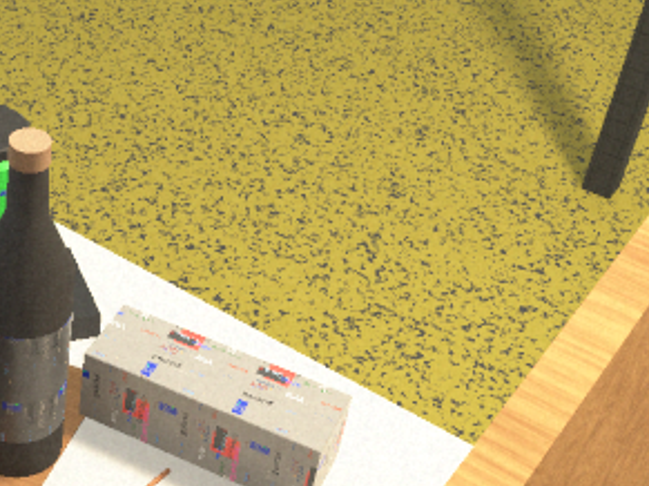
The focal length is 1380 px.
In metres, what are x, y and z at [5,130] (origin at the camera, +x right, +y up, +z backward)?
(-0.283, 0.100, -1.209)

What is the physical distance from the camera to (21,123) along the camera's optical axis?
1.221 meters

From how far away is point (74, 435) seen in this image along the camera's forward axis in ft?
3.721

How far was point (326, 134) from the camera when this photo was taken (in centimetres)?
298.8

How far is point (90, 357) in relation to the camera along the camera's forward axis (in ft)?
3.635

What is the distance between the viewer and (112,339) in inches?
44.32

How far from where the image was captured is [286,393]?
3.655 feet

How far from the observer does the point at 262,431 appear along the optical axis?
3.548ft

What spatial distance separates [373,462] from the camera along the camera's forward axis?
3.853 ft

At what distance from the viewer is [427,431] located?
1.214m

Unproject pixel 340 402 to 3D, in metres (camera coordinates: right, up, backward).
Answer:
(0.011, -0.126, -1.117)
